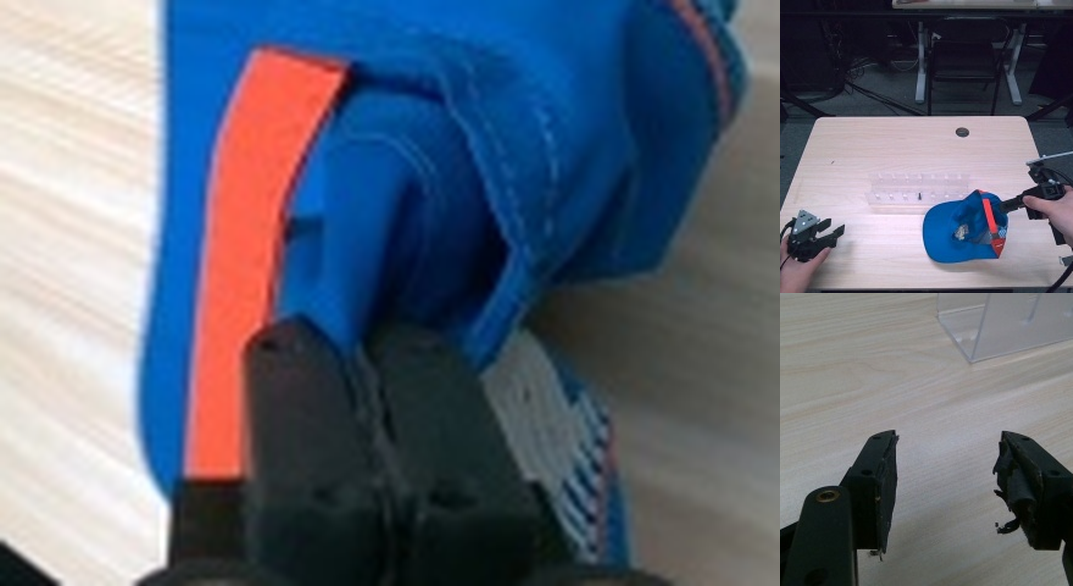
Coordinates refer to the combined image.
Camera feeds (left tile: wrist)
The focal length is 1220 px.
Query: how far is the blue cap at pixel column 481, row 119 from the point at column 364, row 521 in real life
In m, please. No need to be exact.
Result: 0.06 m
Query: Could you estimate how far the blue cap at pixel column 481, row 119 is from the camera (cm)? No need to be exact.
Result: 14 cm
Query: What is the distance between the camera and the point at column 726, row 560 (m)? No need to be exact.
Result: 0.25 m
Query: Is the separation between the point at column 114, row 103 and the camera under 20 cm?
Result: no
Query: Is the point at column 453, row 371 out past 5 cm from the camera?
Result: yes
